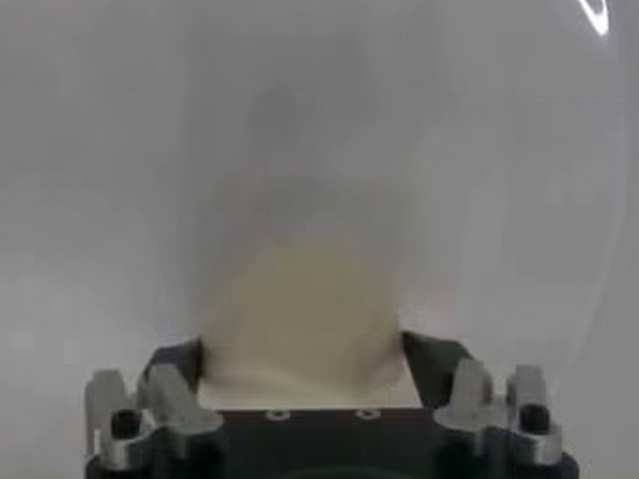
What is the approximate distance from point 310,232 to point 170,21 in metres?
0.09

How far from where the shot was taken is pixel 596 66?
10.16 inches

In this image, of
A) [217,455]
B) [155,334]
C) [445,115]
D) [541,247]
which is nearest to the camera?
[217,455]

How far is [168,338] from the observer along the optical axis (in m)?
0.23

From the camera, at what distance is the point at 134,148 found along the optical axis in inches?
8.26

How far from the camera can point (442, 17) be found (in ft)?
0.79

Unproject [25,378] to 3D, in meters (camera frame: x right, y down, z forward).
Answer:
(-0.100, 0.047, 0.207)

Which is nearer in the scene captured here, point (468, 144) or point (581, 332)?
point (468, 144)

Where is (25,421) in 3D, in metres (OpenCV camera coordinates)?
(-0.101, 0.062, 0.209)

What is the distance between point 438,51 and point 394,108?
28 mm

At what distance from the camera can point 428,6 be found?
23.8cm

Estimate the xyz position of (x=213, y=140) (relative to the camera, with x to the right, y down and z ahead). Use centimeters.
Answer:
(-3.8, -3.5, 22.0)

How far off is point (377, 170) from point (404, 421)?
109 mm

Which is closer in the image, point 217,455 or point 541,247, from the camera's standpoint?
point 217,455

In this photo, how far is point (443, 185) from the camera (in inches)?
10.09

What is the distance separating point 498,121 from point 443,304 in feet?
0.26

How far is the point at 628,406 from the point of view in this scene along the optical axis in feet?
1.04

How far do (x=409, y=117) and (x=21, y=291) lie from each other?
15.6 centimetres

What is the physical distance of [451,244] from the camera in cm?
26.3

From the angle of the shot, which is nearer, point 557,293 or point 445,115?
point 445,115

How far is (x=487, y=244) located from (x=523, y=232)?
0.02 m

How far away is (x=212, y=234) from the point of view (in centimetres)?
22.5

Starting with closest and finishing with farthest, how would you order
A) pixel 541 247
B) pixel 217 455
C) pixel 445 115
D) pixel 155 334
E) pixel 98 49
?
pixel 217 455 → pixel 98 49 → pixel 155 334 → pixel 445 115 → pixel 541 247
